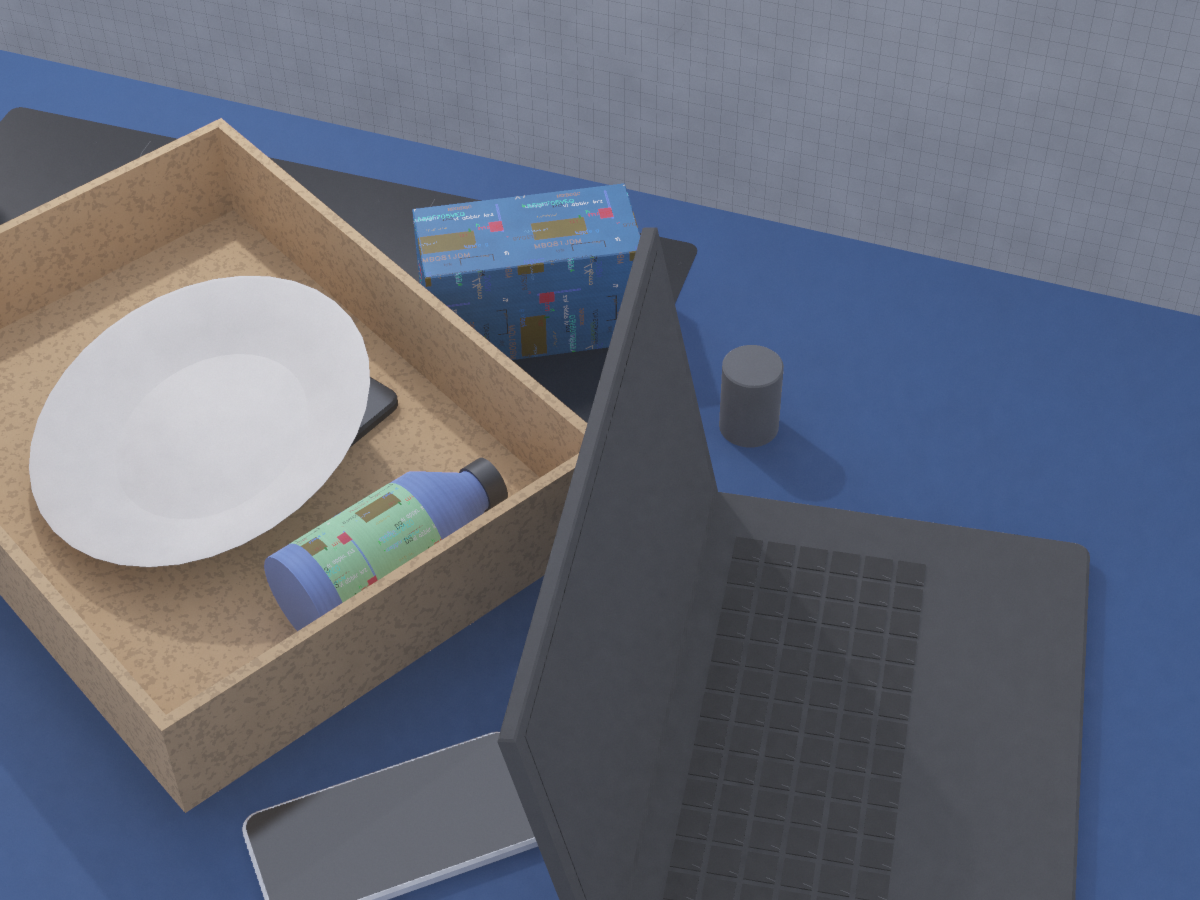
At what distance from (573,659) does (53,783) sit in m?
0.334

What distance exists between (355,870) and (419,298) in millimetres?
367

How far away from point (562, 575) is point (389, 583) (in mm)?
196

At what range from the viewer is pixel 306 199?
4.209 feet

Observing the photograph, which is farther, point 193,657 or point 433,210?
point 433,210

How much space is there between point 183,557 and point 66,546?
0.300 feet

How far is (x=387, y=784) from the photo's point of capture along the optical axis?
1.058 meters

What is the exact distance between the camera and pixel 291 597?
1.111 m

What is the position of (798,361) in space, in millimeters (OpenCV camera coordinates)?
(128, -57, 1286)

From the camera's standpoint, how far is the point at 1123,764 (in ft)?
3.522

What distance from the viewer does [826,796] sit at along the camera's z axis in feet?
3.434

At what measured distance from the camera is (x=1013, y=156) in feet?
5.305

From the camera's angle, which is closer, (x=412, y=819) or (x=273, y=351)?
(x=412, y=819)

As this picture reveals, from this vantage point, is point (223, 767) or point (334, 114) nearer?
point (223, 767)

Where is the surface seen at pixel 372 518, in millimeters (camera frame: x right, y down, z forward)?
(-127, 38, 1114)

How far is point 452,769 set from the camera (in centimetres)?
106.4

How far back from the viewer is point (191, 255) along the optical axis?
1.355m

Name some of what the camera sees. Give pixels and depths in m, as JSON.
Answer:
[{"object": "bottle", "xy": [378, 537], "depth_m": 1.107}, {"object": "plate", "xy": [199, 421], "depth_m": 1.219}]
